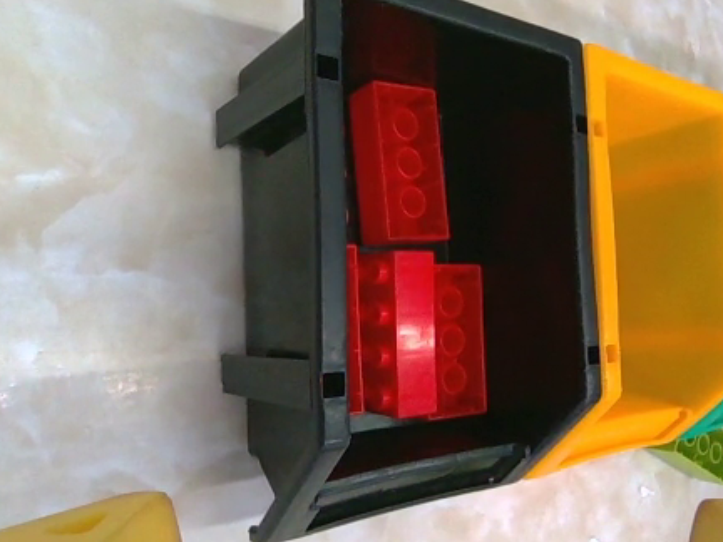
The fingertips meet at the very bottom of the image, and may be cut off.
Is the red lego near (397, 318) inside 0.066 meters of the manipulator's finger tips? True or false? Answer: false
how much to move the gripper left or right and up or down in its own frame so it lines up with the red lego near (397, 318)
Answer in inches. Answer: Shift 0.5 inches left and 1.8 inches down.
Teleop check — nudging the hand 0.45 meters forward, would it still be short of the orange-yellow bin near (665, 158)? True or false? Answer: false
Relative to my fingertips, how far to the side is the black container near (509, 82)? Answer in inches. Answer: 1.2 inches right, more or less.
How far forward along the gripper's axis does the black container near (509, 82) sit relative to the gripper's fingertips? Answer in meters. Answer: About 0.204 meters.
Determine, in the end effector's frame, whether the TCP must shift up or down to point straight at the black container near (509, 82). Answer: You'd move up.
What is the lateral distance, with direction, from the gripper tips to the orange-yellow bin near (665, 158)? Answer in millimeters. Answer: Something like 123 millimeters right.
